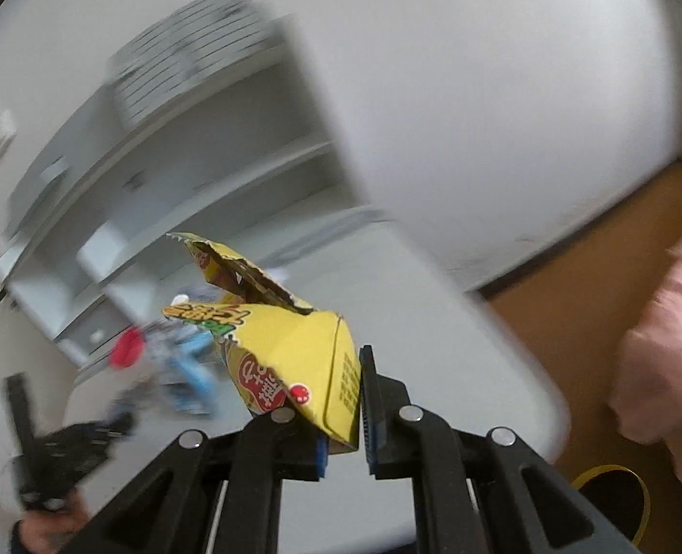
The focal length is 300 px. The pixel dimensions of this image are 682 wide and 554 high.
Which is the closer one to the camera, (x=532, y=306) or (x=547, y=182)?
(x=547, y=182)

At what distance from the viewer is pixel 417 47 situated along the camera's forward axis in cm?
50.9

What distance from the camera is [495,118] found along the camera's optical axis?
650mm

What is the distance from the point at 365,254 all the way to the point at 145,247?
382 millimetres

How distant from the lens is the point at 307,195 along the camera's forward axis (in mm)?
606

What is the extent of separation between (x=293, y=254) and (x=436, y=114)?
1.629 feet

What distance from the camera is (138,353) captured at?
42.9cm

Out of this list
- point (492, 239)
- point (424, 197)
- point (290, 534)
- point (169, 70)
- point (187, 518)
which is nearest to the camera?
point (187, 518)

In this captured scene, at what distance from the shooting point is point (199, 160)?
0.499 m

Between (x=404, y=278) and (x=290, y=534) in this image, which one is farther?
(x=404, y=278)

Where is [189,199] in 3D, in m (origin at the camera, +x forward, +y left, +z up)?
(0.533, 0.308, 0.160)

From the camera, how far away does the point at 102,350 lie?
50.3cm

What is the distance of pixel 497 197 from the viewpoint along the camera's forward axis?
2.637 feet

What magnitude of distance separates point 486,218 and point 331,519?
0.889 meters

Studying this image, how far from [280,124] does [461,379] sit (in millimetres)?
521

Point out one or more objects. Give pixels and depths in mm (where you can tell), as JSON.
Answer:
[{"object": "brown floor", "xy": [586, 308], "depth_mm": 821}, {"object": "torn yellow snack bag", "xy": [287, 351]}]

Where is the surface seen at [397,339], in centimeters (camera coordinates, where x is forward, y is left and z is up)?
(28.4, -5.6, -6.1)

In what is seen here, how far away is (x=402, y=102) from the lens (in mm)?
586
